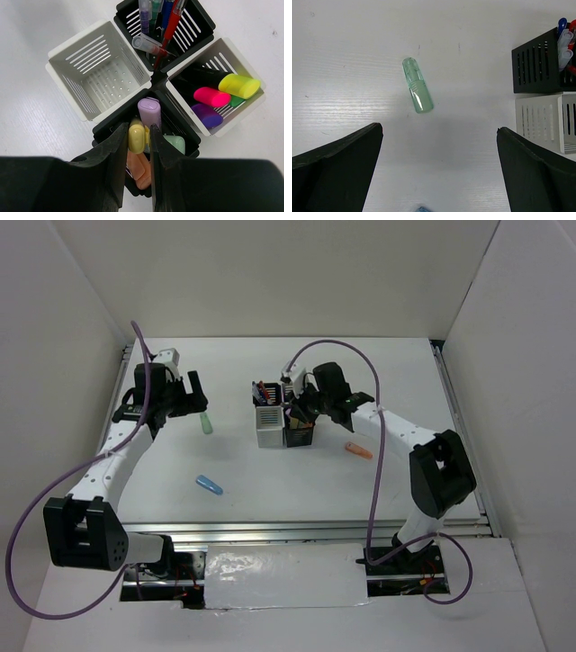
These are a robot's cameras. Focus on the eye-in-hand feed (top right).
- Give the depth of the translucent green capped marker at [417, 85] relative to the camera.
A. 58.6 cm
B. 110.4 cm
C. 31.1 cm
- C
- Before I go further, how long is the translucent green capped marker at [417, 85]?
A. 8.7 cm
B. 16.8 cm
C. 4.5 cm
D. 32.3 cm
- A
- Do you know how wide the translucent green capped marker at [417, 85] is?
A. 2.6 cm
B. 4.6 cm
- A
